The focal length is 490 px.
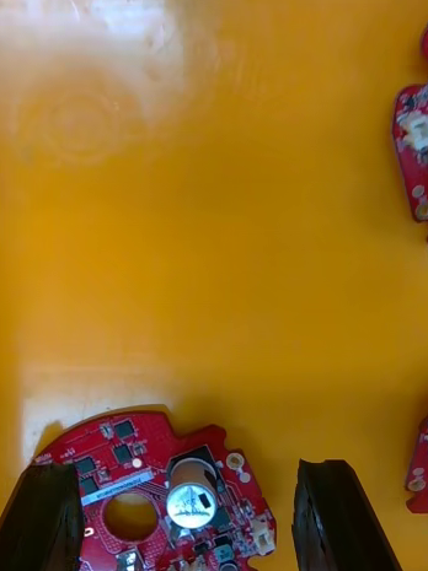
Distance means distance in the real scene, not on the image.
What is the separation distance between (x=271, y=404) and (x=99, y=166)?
0.097 metres

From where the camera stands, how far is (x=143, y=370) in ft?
0.532

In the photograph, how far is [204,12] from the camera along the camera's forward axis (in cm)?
12.6

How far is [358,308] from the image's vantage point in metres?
0.159

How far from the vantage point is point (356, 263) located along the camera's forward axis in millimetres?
154

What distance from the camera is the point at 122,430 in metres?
0.167

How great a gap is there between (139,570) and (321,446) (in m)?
0.079

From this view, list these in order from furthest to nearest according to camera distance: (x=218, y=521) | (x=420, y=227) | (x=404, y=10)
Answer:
(x=218, y=521), (x=420, y=227), (x=404, y=10)

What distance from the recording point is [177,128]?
13.7 centimetres

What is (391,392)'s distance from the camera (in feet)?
0.559

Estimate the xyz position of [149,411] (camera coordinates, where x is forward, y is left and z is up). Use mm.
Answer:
(167, 22, -43)

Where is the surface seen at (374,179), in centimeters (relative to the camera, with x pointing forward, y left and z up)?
(14.5, -4.8, 3.2)

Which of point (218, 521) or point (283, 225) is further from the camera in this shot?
point (218, 521)

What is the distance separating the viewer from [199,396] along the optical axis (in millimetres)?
166

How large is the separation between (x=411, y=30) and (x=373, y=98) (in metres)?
0.020

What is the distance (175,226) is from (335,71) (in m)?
0.064

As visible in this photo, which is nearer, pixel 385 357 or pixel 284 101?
pixel 284 101

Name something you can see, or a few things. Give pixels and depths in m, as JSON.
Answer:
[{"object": "round red circuit board", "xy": [161, 544], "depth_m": 0.177}]
